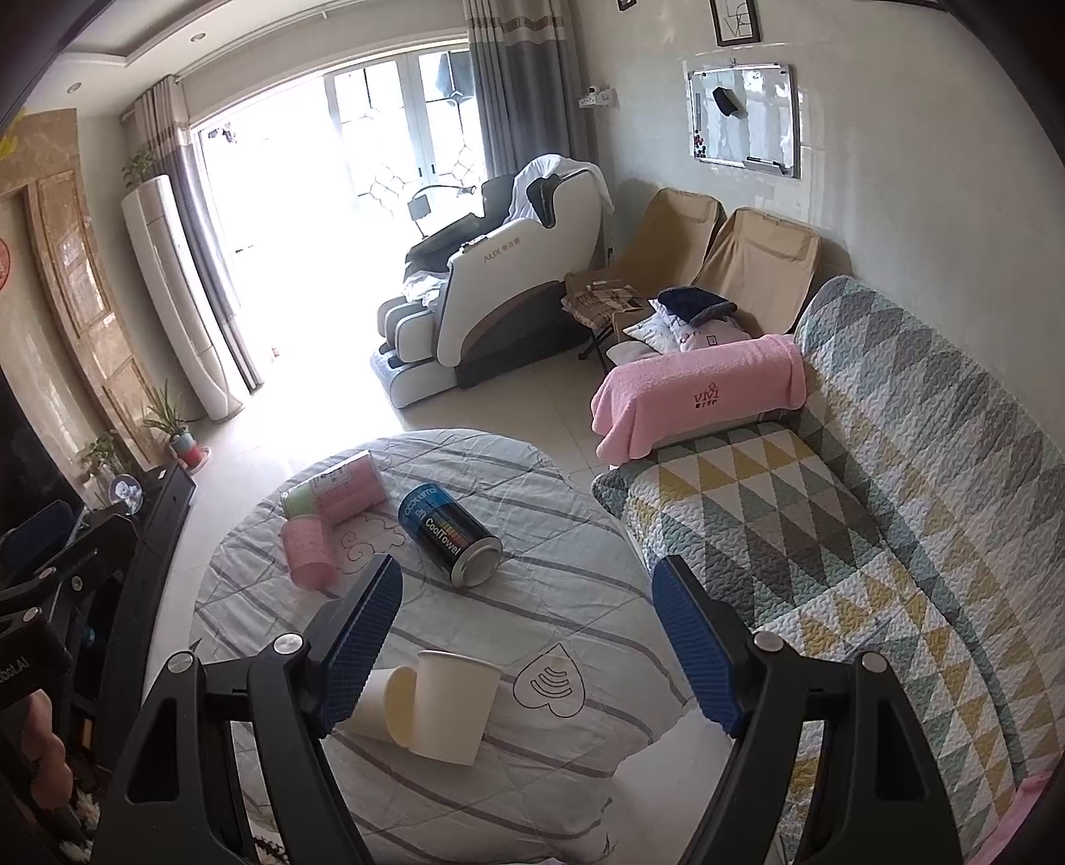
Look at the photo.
- Which is less likely to get stuck when fed through a small hole, the pink towel near 649,400 or the white paper cup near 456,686?
- The white paper cup
- When packing a bag, which of the pink towel near 649,400 or the white paper cup is the bulkier item to fit in?
- The pink towel
